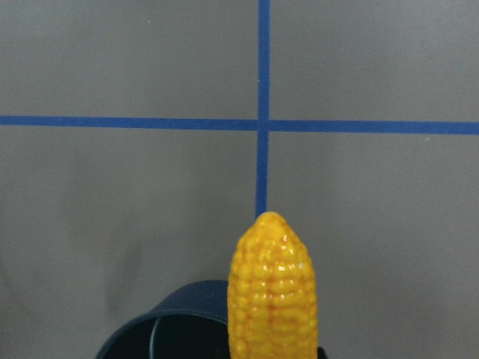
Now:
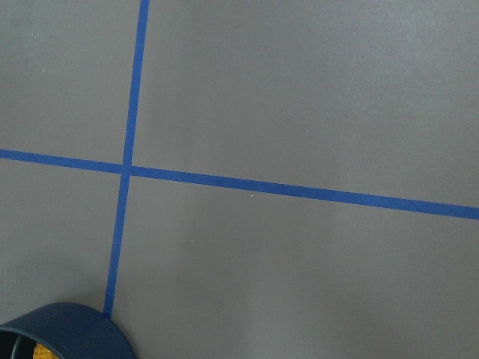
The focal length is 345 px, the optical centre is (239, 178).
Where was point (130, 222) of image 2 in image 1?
[274, 184]
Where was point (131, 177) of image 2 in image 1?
[269, 133]
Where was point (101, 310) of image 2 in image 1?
hidden
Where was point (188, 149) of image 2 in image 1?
[338, 93]
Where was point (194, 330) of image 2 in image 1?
[363, 297]
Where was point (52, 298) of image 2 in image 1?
[189, 277]
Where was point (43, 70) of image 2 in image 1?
[151, 23]
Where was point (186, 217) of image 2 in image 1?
[343, 171]
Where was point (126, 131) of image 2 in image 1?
[260, 81]
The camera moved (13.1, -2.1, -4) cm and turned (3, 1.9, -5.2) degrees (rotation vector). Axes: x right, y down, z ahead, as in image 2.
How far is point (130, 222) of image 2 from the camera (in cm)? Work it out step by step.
Match in image 1: (274, 184)
Lens distortion: small
Corrected for the turn = (274, 184) rotated by (-3, -1.9, 5.2) degrees = (261, 205)
Shift in x = 261 - 130 = 131 px
Pixels from centre = 261 - 239 = 22 px
Depth = (focal length * move right - pixels from centre * move ahead) / shift = (345 * 13.1 - 22 * (-4)) / 131 = (4519.5 - (-88)) / 131 = 4607.5 / 131 = 35.2 cm
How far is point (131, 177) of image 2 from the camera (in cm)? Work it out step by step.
Match in image 1: (269, 133)
Lens distortion: small
Corrected for the turn = (269, 133) rotated by (-3, -1.9, 5.2) degrees = (260, 154)
Shift in x = 260 - 131 = 129 px
Pixels from centre = 260 - 239 = 21 px
Depth = (focal length * move right - pixels from centre * move ahead) / shift = (345 * 13.1 - 21 * (-4)) / 129 = (4519.5 - (-84)) / 129 = 4603.5 / 129 = 35.7 cm
